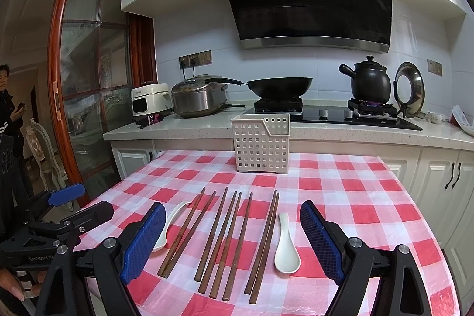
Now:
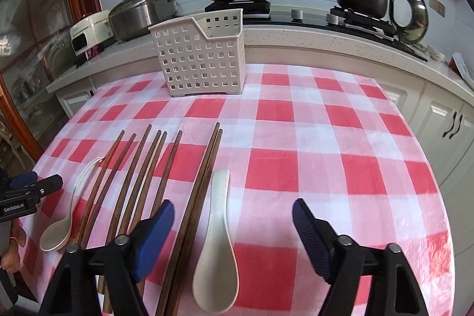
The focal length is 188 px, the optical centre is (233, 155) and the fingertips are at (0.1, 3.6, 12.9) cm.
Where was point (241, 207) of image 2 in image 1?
[295, 231]
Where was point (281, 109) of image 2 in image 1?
[313, 183]
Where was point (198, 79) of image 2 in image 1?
[259, 161]
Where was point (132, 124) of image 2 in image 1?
[209, 185]
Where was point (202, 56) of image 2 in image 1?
[265, 146]
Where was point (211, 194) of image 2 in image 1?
[278, 223]
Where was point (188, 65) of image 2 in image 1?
[254, 151]
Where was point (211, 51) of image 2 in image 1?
[271, 143]
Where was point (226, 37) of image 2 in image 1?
[282, 135]
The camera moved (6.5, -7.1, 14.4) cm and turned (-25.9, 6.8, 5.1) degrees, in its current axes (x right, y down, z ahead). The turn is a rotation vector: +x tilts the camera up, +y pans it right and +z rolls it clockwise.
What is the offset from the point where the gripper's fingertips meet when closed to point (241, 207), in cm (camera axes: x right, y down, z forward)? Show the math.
Same point in image 1: (295, 231)
Lens distortion: too large to triangulate
Depth by eye ~ 17.6 cm
Right of the camera = (x - centre x) * depth / focal length = (241 - 233) * 17.6 / 188 = 0.7 cm
Down from the camera = (y - centre y) * depth / focal length = (207 - 155) * 17.6 / 188 = 4.9 cm
Offset = (right, down, depth) - fingertips = (0.7, 4.9, 17.6) - (0.1, 3.6, 12.9) = (0.6, 1.3, 4.7) cm
Between the fingers? no
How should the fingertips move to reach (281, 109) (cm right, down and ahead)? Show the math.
Same point in image 1: (313, 183)
Lens distortion: too large to triangulate
Depth by eye ~ 27.6 cm
Right of the camera ~ 7.4 cm
Down from the camera ~ -7.0 cm
Offset = (right, down, depth) - fingertips = (7.4, -7.0, 27.6) - (0.1, 3.6, 12.9) = (7.3, -10.6, 14.7) cm
Between the fingers? no
